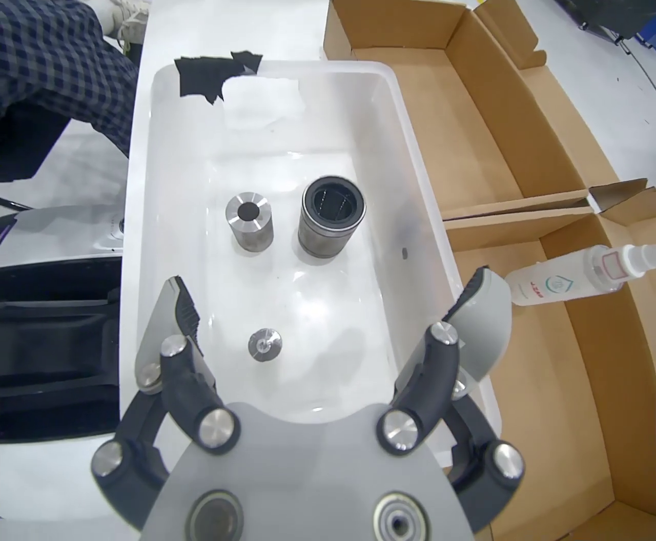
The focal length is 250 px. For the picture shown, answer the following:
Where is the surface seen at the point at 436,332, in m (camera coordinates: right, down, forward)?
(0.041, 0.024, 0.082)

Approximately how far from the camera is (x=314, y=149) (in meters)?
0.285

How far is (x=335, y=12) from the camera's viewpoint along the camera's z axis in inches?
10.91

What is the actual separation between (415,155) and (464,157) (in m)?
0.188

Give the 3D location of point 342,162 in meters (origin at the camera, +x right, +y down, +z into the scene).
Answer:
(0.029, -0.117, 0.289)

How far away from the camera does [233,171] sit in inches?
10.70

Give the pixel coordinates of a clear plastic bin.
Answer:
(175,216)

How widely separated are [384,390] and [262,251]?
17.8 cm

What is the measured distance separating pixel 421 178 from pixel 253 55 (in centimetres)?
16.0

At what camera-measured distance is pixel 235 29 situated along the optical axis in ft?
1.134

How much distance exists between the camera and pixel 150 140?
0.172 metres

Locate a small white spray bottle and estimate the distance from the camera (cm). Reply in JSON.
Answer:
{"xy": [573, 279], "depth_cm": 18.7}

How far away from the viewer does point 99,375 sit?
46.4cm

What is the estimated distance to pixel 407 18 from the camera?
323 mm

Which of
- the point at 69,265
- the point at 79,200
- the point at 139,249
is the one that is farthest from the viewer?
the point at 79,200

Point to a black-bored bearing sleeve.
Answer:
[331,214]

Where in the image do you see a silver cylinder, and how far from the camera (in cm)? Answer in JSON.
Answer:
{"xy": [250, 220], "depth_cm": 20.2}

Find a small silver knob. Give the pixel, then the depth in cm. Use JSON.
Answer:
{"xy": [264, 345], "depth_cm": 18.7}

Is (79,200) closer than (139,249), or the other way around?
(139,249)

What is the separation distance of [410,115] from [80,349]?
27.99 inches

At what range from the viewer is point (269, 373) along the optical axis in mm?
220

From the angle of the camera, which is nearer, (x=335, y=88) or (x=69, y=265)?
(x=335, y=88)
